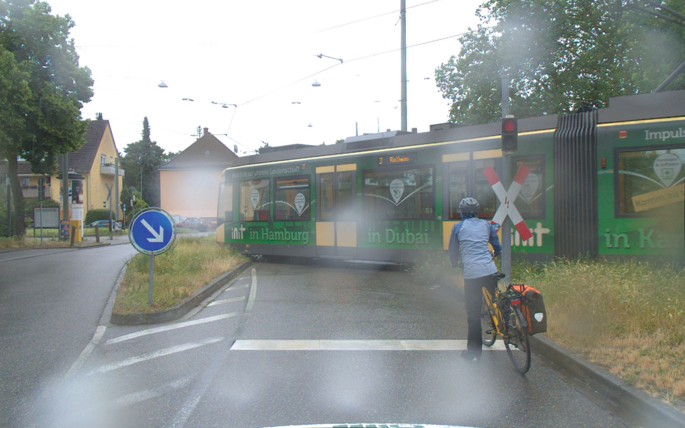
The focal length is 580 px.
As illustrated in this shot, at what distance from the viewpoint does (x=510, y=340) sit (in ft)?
17.6

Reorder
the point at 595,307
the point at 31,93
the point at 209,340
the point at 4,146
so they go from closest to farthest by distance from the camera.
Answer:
1. the point at 595,307
2. the point at 209,340
3. the point at 31,93
4. the point at 4,146

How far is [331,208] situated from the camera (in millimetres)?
15842

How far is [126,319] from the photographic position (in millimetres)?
8057

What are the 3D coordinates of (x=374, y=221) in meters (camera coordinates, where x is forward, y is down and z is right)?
(14.74, 0.27, 0.68)

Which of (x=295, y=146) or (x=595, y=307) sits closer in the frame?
(x=595, y=307)

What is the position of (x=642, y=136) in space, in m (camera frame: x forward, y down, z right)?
(10.68, -1.32, 5.46)

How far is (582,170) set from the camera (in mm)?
11258

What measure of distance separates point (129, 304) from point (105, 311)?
13.8 inches

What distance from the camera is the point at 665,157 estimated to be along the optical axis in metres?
10.5

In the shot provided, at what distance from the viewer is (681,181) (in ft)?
33.9

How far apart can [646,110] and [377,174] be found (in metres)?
8.36

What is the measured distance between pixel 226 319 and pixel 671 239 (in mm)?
7981

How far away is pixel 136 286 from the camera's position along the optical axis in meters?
10.3

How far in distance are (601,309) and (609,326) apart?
12.0 inches

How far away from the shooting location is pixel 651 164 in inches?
418

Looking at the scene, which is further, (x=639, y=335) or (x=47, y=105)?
(x=47, y=105)

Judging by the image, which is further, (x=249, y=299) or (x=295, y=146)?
(x=295, y=146)

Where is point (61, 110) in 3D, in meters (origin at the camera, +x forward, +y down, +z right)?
(27.29, -4.52, -13.56)

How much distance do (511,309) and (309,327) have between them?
2.76 metres

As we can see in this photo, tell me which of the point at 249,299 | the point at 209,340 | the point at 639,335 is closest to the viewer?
the point at 639,335

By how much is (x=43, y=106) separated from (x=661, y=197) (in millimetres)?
26935

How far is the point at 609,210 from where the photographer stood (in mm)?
10940
